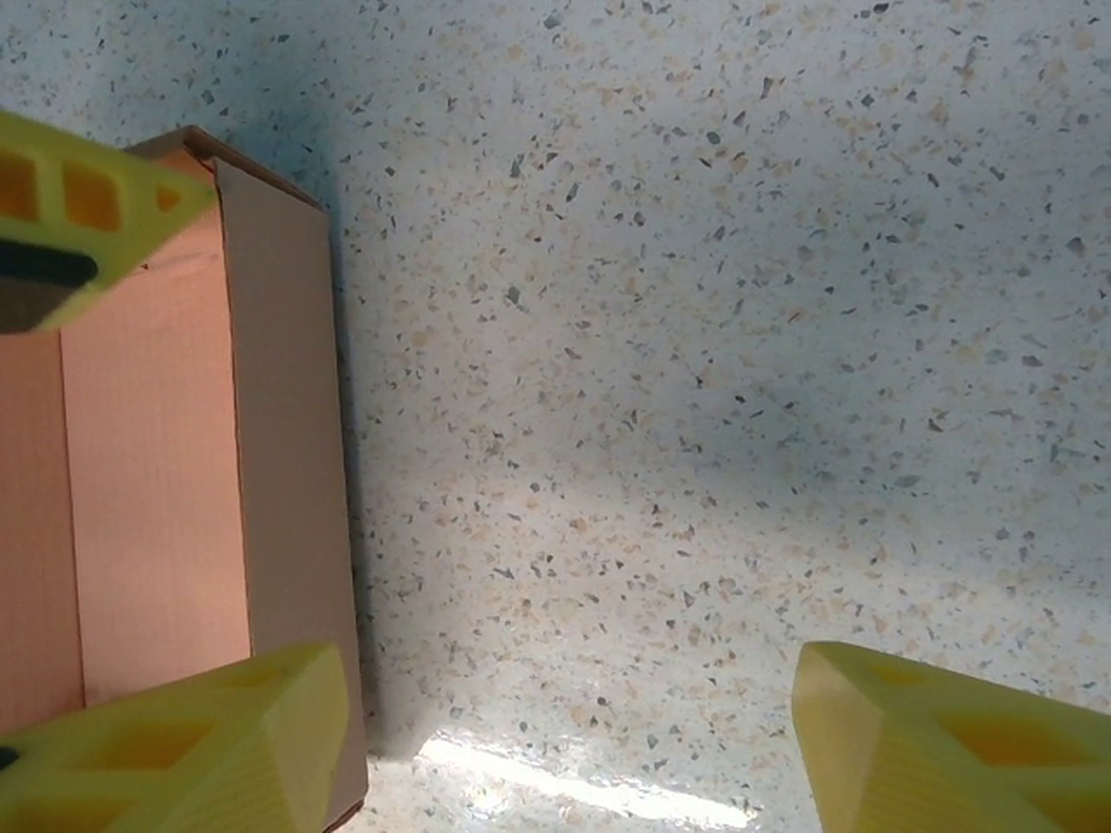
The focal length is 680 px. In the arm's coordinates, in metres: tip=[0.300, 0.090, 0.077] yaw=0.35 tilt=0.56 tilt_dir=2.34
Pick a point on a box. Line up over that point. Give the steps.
Box: at (176, 542)
Where the gripper would land: (640, 584)
Error right in the image ≈ -0.134 m
Error up in the image ≈ 0.006 m
Image right, in the arm's axes = (cos(yaw), sin(yaw)) = (cos(0.35), sin(0.35)) = (0.939, 0.343)
Image up, in the arm's axes = (-sin(yaw), cos(yaw)) = (-0.343, 0.939)
Move = error right * image right + error up * image up = -0.134 * (0.939, 0.343) + 0.006 * (-0.343, 0.939) = (-0.128, -0.040) m
New position = tip + move = (0.300, 0.090) + (-0.128, -0.040) = (0.172, 0.050) m
Distance to move = sqrt((-0.128)^2 + (-0.040)^2) = 0.134 m
Lined up to begin with (within 0.02 m)? 0.134 >= 0.02, so no
